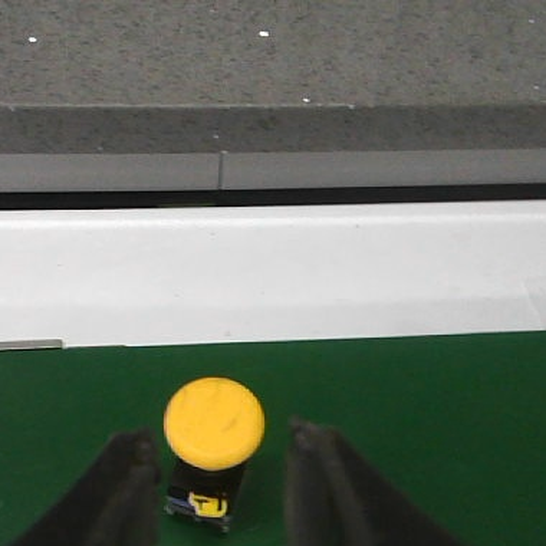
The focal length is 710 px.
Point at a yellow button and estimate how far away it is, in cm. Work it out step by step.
Pixel: (213, 417)
Edge pixels: (164, 424), (263, 424)
Span in pixels = 263 - 164 = 99 px
True span ≈ 3.9 cm
Distance from the camera = focal length × true span / span in pixels = 710 × 3.9 / 99 = 28.0 cm
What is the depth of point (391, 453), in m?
0.350
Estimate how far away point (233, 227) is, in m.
0.524
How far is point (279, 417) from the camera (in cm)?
35.9
